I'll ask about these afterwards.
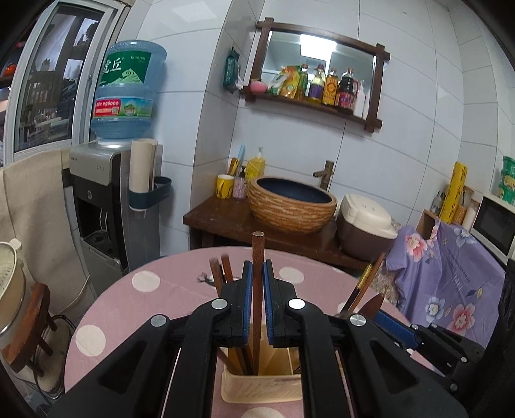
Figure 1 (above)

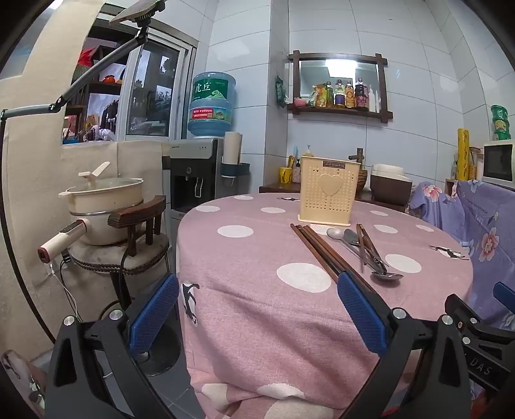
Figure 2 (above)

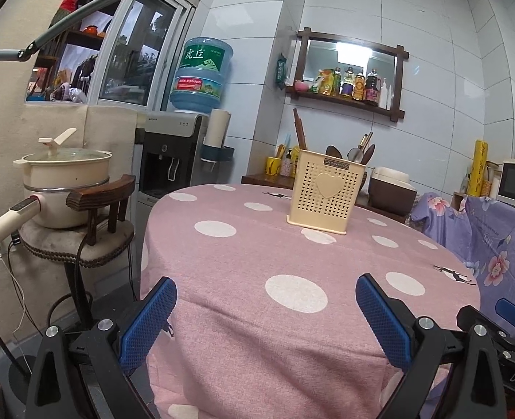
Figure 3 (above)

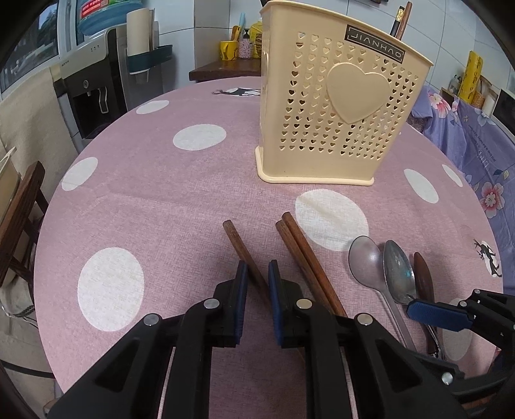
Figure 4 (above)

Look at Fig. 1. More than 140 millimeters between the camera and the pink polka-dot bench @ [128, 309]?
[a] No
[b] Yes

b

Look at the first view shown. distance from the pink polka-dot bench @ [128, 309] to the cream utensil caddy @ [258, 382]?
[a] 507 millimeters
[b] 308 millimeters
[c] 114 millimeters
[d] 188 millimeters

b

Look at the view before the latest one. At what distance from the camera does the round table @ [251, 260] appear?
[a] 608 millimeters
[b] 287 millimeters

b

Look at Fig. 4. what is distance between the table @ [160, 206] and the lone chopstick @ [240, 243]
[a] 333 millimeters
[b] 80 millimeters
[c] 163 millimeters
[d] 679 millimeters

b

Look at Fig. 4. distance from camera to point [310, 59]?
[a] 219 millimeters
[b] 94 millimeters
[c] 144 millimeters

b

